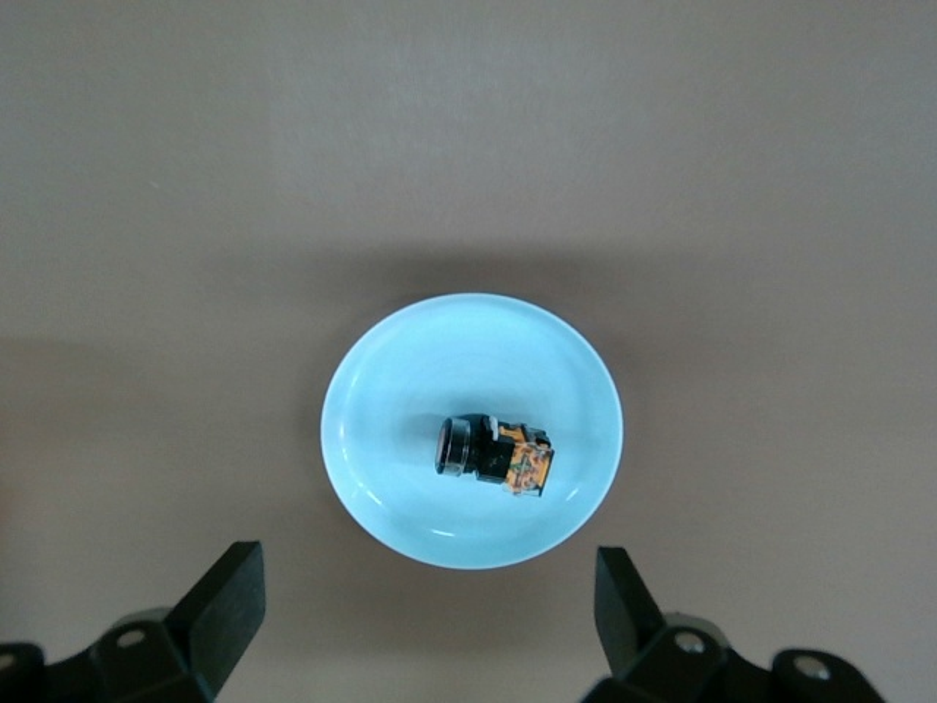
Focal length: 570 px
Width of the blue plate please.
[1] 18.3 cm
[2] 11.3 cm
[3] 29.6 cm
1
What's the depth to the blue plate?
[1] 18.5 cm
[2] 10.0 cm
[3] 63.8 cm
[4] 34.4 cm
4
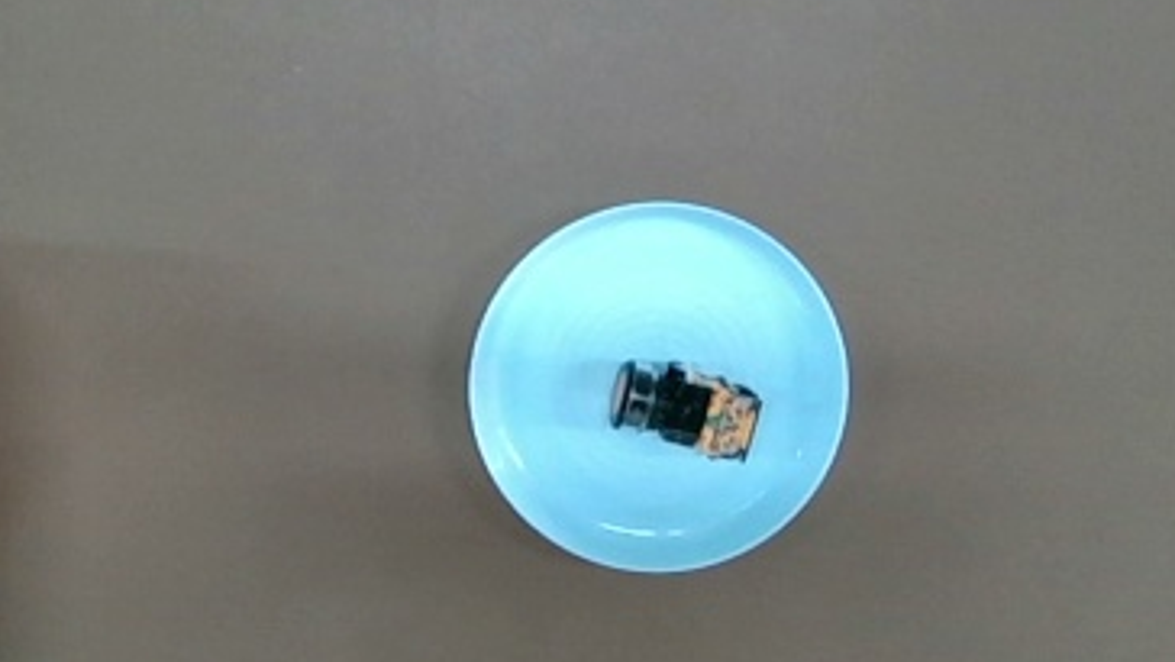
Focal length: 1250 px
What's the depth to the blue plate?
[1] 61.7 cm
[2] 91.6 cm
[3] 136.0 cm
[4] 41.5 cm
1
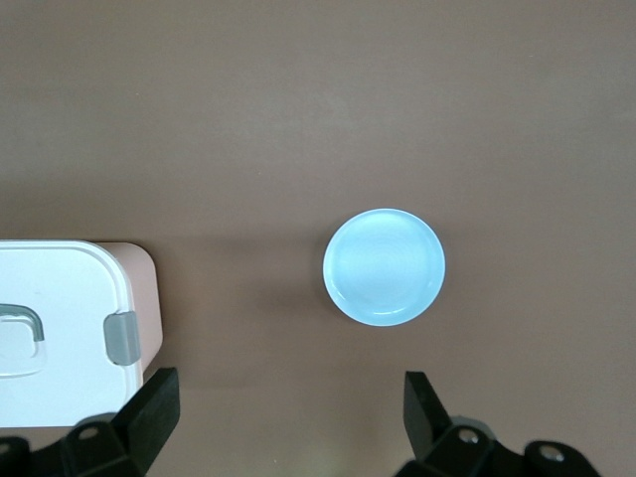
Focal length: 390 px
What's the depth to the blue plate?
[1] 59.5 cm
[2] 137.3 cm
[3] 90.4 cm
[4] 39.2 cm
1
